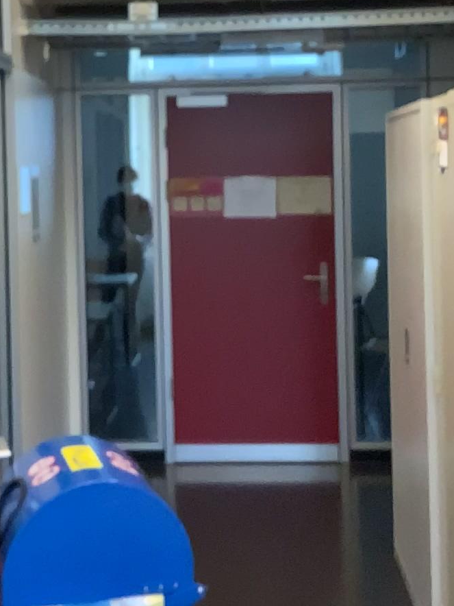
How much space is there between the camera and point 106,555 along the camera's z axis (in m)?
2.20

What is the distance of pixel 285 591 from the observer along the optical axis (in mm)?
4440

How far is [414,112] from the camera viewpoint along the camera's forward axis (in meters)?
3.99

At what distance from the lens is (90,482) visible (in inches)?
86.5

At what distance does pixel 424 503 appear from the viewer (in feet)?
13.2

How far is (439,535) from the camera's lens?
386 cm

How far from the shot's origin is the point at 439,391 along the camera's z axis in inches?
150

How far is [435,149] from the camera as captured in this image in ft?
12.1
